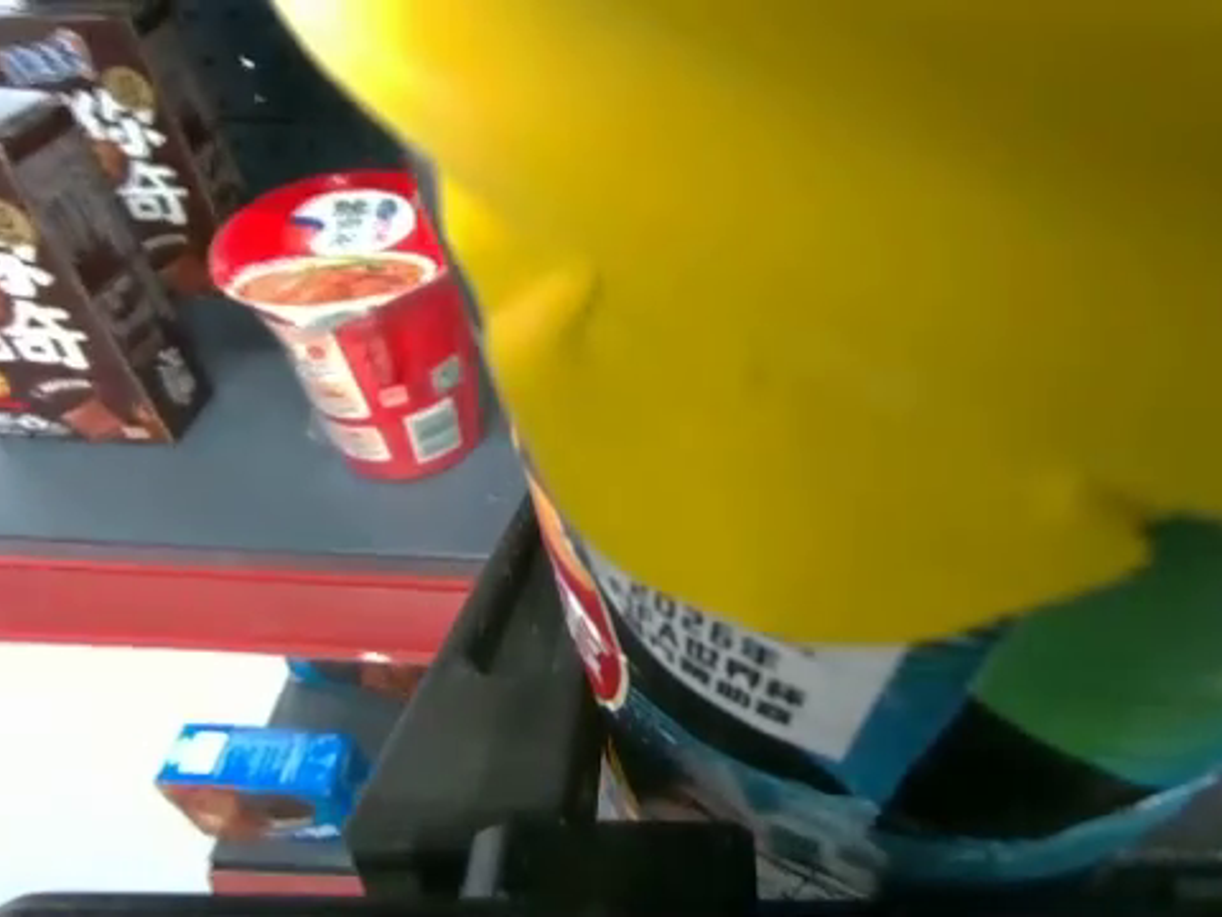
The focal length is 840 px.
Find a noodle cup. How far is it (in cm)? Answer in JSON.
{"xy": [327, 253], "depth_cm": 30.8}
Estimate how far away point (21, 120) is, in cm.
29.1
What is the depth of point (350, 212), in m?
0.33
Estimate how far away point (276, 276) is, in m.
0.30
